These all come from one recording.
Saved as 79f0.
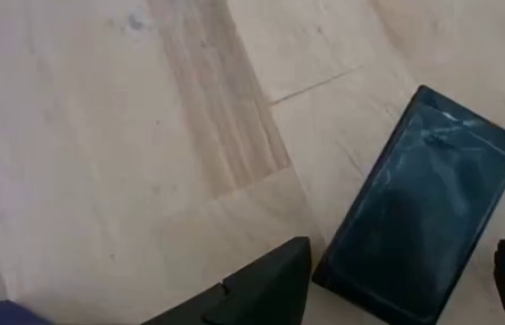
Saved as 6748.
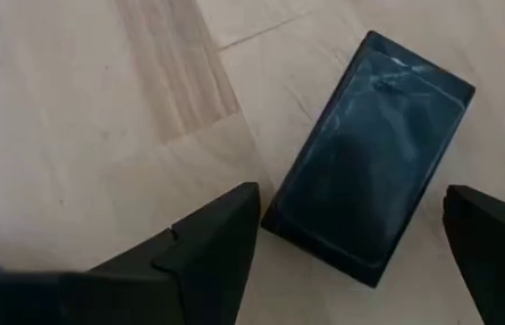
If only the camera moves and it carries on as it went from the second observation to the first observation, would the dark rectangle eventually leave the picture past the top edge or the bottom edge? the bottom edge
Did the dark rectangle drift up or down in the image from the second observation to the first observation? down
